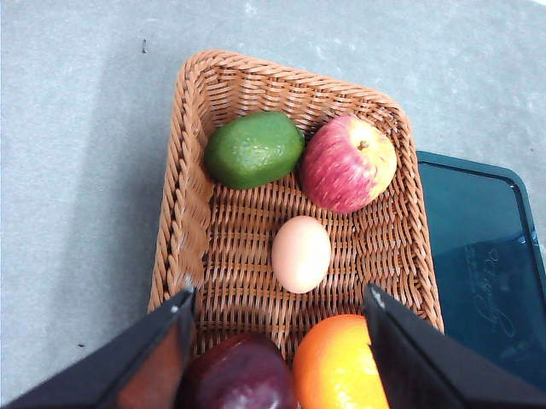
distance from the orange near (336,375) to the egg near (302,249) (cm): 8
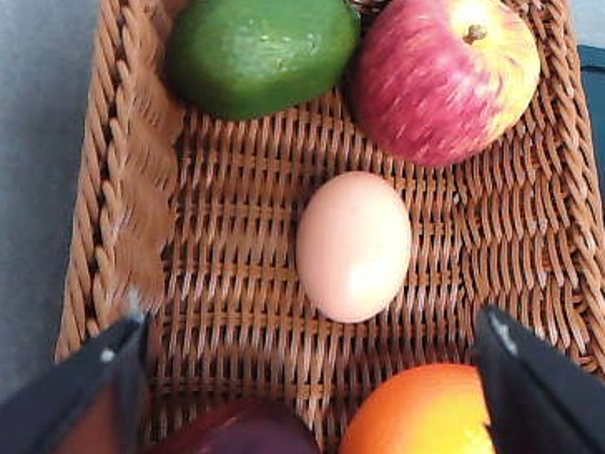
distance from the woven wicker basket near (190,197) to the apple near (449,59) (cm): 11
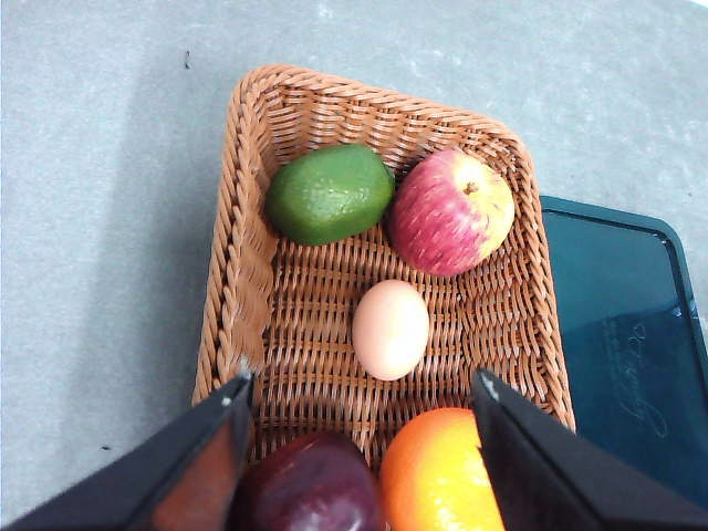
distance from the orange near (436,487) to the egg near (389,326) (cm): 8
